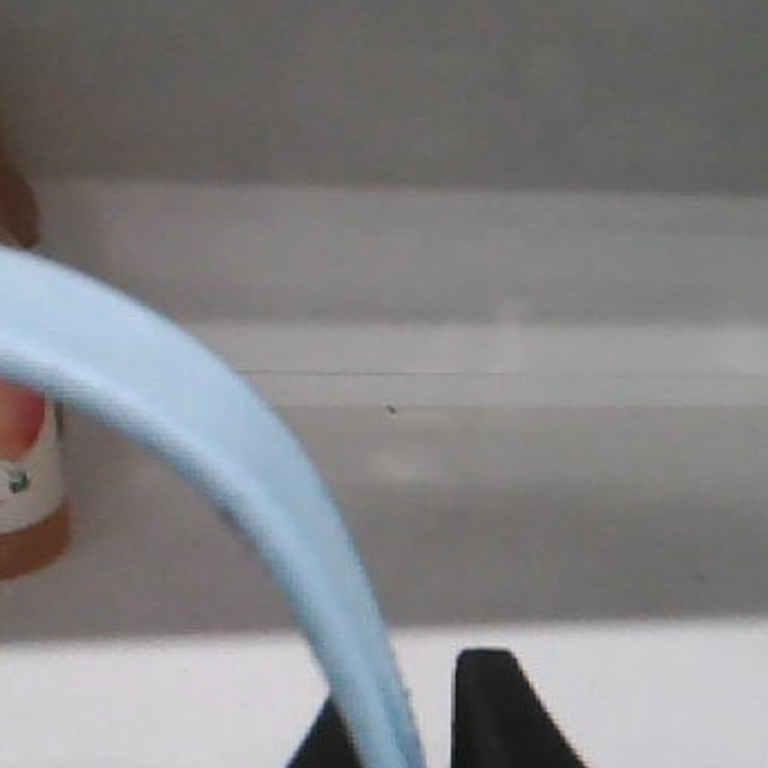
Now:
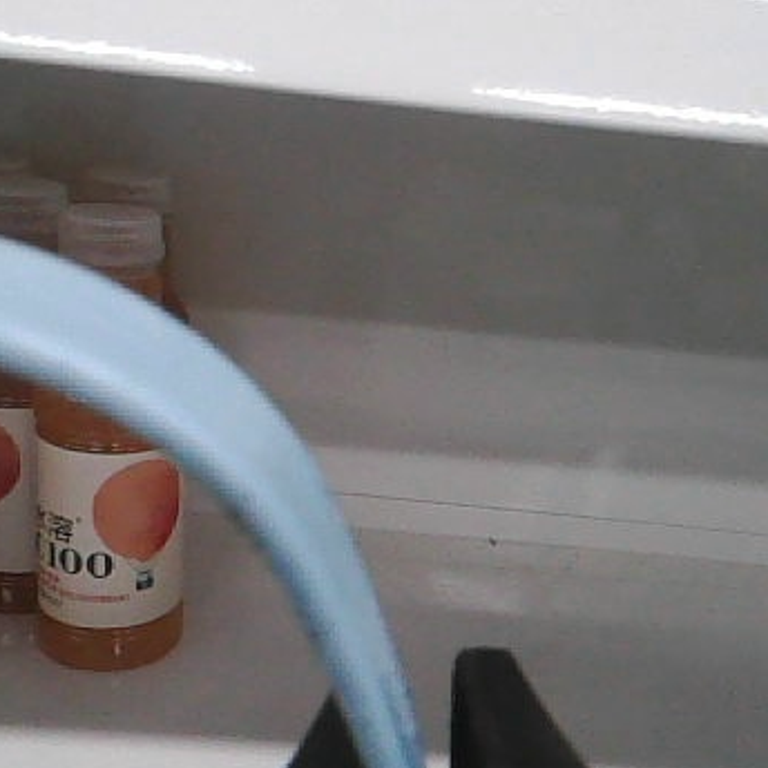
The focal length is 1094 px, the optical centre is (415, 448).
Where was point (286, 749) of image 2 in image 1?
[192, 640]
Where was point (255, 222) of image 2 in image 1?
[101, 82]
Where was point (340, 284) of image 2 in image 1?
[203, 146]
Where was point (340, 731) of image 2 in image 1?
on the gripper
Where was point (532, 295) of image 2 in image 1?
[410, 145]
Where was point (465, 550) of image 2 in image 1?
[365, 419]
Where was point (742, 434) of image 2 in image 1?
[637, 276]
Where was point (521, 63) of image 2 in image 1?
out of view
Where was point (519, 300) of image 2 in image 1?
[397, 150]
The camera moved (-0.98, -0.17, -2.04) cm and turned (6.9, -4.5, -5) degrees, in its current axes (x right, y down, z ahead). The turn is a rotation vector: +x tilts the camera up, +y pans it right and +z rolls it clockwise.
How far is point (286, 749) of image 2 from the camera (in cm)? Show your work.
Match in image 1: (192, 640)
Lens distortion: small
Corrected for the turn = (192, 640) rotated by (-6.9, 4.5, 5) degrees = (254, 759)
Disparity in x = 254 - 286 = -32 px
Pixels from centre = 254 - 415 = -161 px
Depth = (focal length · move right - pixels from centre · move ahead) / disparity = (1094 · (-0.98) - (-161) · (-2.04)) / (-32) = (-1072.12 - 328.44) / (-32) = -1400.56 / (-32) = 43.8 cm
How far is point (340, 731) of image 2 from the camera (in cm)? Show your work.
Match in image 1: it moves with the camera, so can't triangulate
Depth ≈ 9.6 cm
